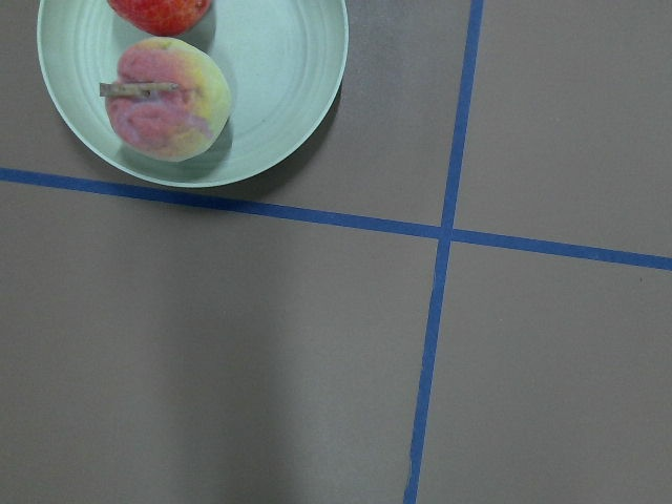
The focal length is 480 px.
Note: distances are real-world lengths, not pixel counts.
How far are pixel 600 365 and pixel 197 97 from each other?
37.7cm

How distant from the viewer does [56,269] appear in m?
0.38

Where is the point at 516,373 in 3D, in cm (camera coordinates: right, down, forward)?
(14.8, 10.2, 40.0)

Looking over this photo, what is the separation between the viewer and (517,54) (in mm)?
398

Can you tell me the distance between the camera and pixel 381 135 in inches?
15.52

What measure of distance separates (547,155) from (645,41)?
128 mm

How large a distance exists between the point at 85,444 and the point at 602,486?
1.397 feet

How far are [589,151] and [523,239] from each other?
9.2cm

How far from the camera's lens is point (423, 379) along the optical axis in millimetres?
397

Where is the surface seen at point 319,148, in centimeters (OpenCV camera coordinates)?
(-1.3, -8.2, 39.2)

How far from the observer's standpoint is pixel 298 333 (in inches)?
15.45

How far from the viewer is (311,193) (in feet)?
1.29

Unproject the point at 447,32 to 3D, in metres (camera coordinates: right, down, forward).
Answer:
(0.091, -0.179, 0.396)

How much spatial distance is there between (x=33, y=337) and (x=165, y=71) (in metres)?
0.24

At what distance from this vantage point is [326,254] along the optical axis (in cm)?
39.3

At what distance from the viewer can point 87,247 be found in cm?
38.5

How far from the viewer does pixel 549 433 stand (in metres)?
0.40

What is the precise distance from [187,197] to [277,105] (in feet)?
0.34
